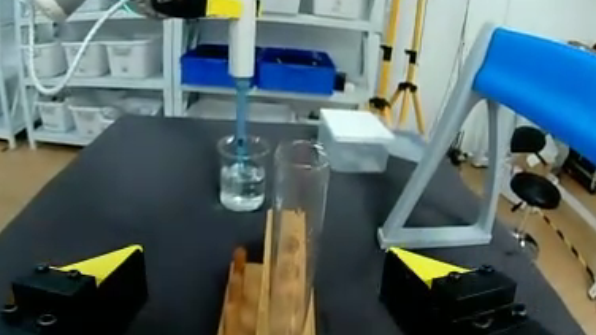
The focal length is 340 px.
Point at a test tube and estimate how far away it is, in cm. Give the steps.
Pixel: (294, 254)
Edge pixels: (272, 248), (318, 250)
Span in the image = sqrt((318 - 272)**2 + (250 - 248)**2) = 46 px
Actual span ~ 1.9 cm
Depth = focal length * actual span / span in the image = 340 * 1.9 / 46 = 14.0 cm
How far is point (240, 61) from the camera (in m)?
0.362
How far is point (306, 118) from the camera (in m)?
2.338
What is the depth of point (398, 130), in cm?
67.7
